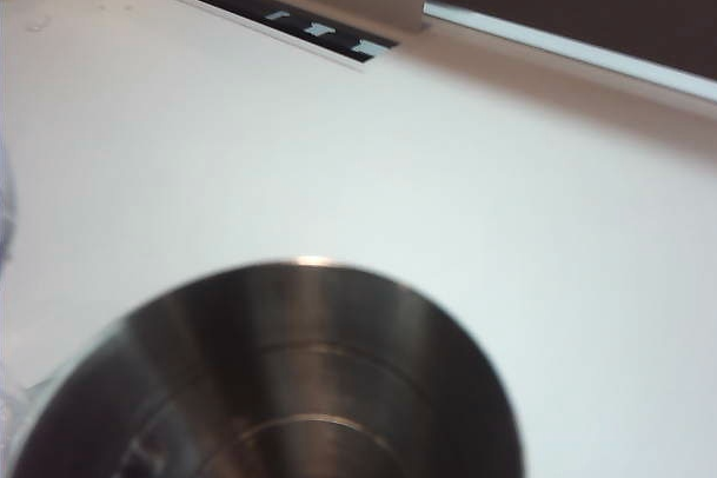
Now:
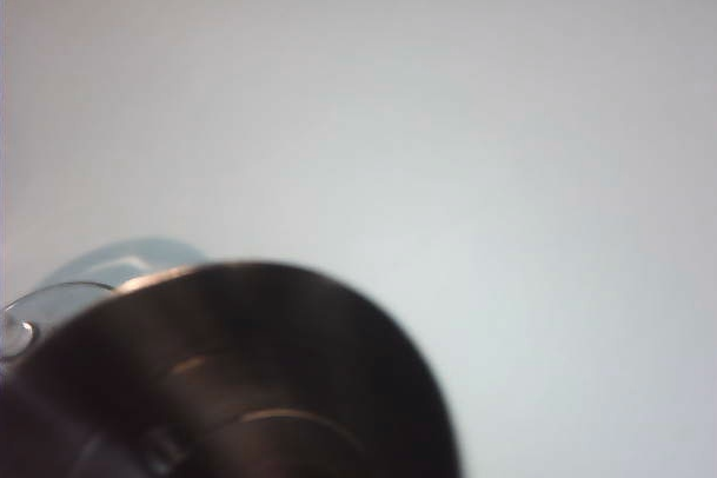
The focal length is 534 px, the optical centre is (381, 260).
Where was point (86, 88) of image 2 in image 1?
[94, 190]
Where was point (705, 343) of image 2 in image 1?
[587, 445]
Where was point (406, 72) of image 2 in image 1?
[372, 199]
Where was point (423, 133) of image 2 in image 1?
[383, 255]
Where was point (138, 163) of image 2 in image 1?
[141, 264]
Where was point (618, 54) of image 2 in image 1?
[539, 199]
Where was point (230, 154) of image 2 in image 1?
[222, 262]
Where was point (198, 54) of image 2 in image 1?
[195, 166]
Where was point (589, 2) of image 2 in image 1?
[520, 150]
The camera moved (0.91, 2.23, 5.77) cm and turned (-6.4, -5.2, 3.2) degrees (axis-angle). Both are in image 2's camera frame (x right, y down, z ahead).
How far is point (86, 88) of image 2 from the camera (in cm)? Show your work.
In image 1: (94, 190)
Lens distortion: small
Without the rotation = (94, 190) rotated by (6.4, 5.2, -3.2) degrees = (144, 147)
Shift in y = 147 - 88 = 59 px
Pixels from centre = 147 - 260 = -113 px
Depth = (focal length * move down - pixels from centre * move ahead) / shift = (534 * 2.23 - (-113) * 5.77) / 59 = (1190.82 - (-652.01)) / 59 = 1842.83 / 59 = 31.2 cm
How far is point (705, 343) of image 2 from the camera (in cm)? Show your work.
In image 1: (587, 445)
Lens distortion: small
Without the rotation = (587, 445) rotated by (6.4, 5.2, -3.2) degrees = (646, 373)
Shift in x = 646 - 705 = -59 px
Pixels from centre = 646 - 381 = 265 px
Depth = (focal length * move right - pixels from centre * move ahead) / shift = (534 * 0.91 - 265 * 5.77) / (-59) = (485.94 - 1529.05) / (-59) = -1043.11 / (-59) = 17.7 cm
